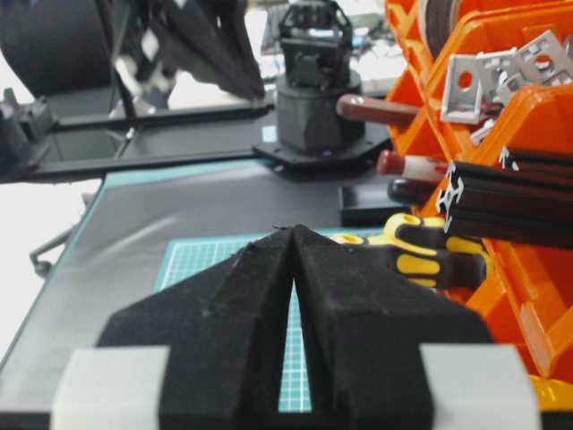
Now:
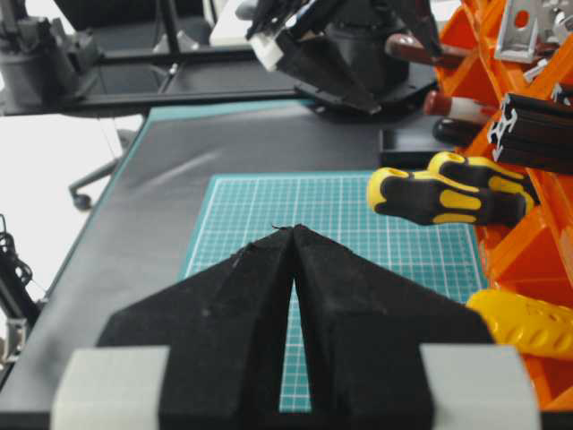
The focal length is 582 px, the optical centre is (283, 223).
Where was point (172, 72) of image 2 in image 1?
[129, 136]
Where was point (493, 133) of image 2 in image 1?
[442, 203]
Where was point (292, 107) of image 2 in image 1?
[250, 167]
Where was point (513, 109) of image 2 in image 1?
[459, 178]
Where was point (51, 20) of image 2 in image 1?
[2, 91]
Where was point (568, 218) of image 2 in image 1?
[527, 290]
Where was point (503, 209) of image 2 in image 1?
[462, 273]
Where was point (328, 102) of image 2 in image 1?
[286, 161]
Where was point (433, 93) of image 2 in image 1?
[386, 153]
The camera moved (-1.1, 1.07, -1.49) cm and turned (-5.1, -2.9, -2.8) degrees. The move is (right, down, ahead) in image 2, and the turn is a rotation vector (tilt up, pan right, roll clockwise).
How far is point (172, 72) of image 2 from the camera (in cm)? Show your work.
Same point in image 1: (129, 136)
Lens distortion: small
Corrected for the turn = (129, 136) rotated by (5.1, 2.9, 2.8) degrees = (163, 77)
Parallax in x = 163 - 172 = -9 px, too small to triangulate
Estimated depth ≈ 87.3 cm
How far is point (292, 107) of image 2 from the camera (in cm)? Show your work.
Same point in image 1: (250, 167)
Lens distortion: small
Corrected for the turn = (250, 167) rotated by (5.1, 2.9, 2.8) degrees = (283, 113)
Parallax in x = 283 - 292 = -9 px, too small to triangulate
Estimated depth ≈ 75.2 cm
